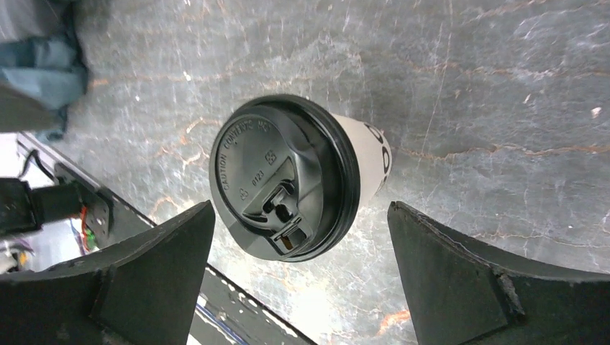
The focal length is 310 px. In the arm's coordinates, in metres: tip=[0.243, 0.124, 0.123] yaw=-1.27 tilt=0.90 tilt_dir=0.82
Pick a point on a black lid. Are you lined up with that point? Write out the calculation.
Black lid: pixel (285, 175)
Where the gripper would land if lowered straight down: (300, 208)
Offset right in the picture ~ -0.004 m
Offset up in the picture ~ 0.016 m
Picture right, in the arm's axes = (cos(yaw), sin(yaw)) = (cos(-1.27), sin(-1.27)) = (0.296, -0.955)
Picture up, in the arm's axes = (-sin(yaw), cos(yaw)) = (0.955, 0.296)
Move = offset right * picture right + offset up * picture up = -0.004 * (0.296, -0.955) + 0.016 * (0.955, 0.296) = (0.014, 0.009) m
Target = tip + move = (0.243, 0.124) + (0.014, 0.009) = (0.257, 0.133) m
Distance to move = sqrt(0.014**2 + 0.009**2) = 0.017 m
Lined up (within 0.02 m)? 0.017 < 0.02, so yes
